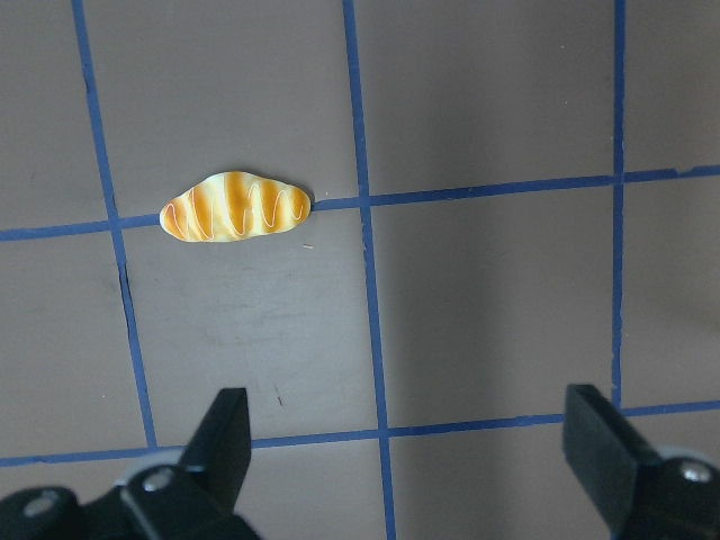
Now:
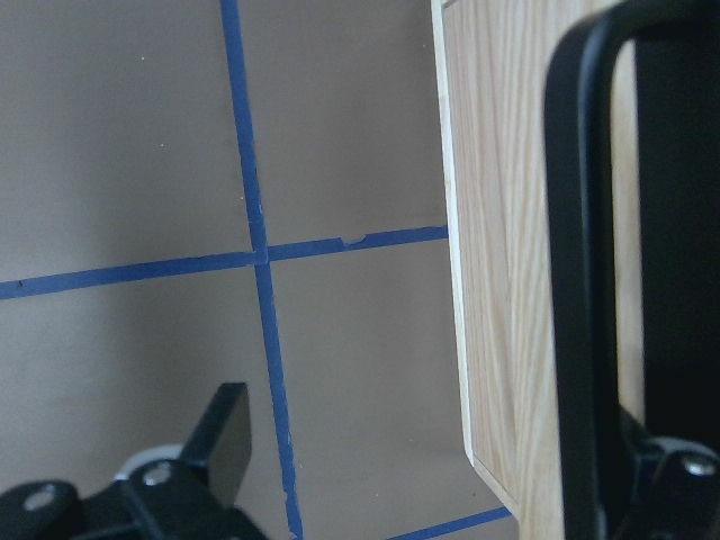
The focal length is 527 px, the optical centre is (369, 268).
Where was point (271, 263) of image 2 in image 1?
[625, 184]
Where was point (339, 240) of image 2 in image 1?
[674, 170]
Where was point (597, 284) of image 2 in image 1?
out of view
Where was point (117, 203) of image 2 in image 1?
[534, 139]
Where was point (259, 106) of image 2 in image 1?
[631, 75]
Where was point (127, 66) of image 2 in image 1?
[552, 52]
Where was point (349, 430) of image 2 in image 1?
[664, 312]
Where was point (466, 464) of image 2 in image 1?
out of view
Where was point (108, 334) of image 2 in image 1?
[516, 226]
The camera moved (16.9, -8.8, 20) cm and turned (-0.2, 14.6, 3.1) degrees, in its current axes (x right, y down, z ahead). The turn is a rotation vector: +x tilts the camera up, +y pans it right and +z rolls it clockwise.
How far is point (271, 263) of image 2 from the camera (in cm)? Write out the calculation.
Same point in image 1: (625, 184)
Lens distortion: small
Without the rotation = (625, 184) rotated by (0.2, -14.6, -3.1) degrees = (470, 180)
Parallax in x = 470 - 271 = 199 px
Pixels from centre = 470 - 369 = 101 px
Depth = (focal length × move right - pixels from centre × move ahead) / parallax = (527 × 16.9 - 101 × 20) / 199 = (8906.3 - 2020) / 199 = 6886.3 / 199 = 34.6 cm
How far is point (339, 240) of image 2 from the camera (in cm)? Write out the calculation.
Same point in image 1: (674, 170)
Lens distortion: small
Without the rotation = (674, 170) rotated by (0.2, -14.6, -3.1) degrees = (510, 167)
Parallax in x = 510 - 339 = 171 px
Pixels from centre = 510 - 369 = 141 px
Depth = (focal length × move right - pixels from centre × move ahead) / parallax = (527 × 16.9 - 141 × 20) / 171 = (8906.3 - 2820) / 171 = 6086.3 / 171 = 35.6 cm
